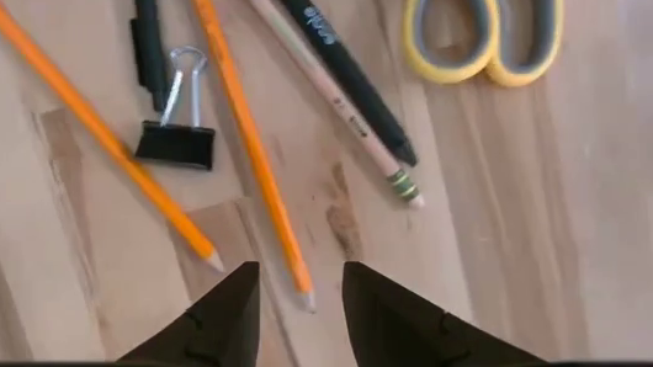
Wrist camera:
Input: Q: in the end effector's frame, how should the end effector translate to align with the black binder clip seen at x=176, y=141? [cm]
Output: Jog 5.2 cm to the left and 2.1 cm up.
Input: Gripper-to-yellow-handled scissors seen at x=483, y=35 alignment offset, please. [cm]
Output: Move the gripper 7.6 cm to the right and 6.5 cm up.
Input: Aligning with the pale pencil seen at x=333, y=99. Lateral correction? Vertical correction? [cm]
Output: 1.7 cm to the right and 3.9 cm up, roughly.
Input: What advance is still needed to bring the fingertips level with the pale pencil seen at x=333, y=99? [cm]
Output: Approx. 8.5 cm.
